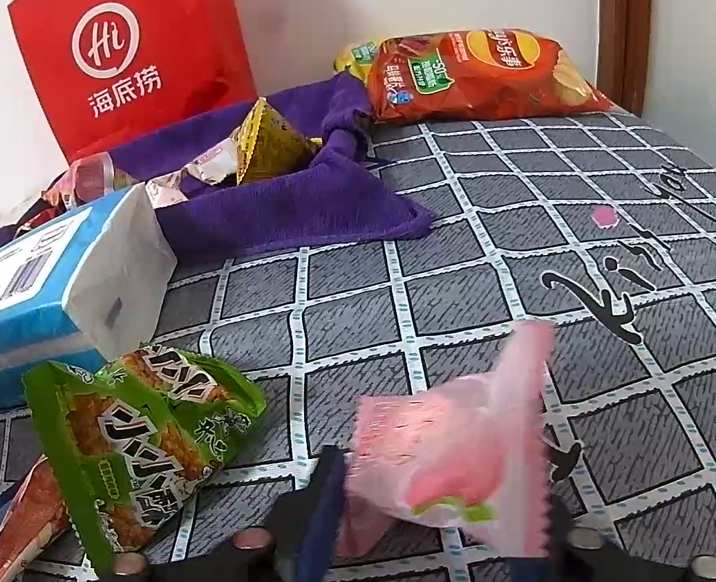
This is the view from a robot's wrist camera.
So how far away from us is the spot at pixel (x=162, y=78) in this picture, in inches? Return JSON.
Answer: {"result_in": 14.1}
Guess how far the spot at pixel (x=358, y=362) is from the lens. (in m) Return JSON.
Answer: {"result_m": 0.150}
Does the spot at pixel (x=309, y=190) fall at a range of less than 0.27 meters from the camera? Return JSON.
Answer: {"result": true}
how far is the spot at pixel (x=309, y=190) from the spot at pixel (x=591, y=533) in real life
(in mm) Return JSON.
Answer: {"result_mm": 179}
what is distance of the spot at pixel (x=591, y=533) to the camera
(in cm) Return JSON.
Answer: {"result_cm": 6.4}
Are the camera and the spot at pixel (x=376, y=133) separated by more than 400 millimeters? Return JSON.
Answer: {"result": false}
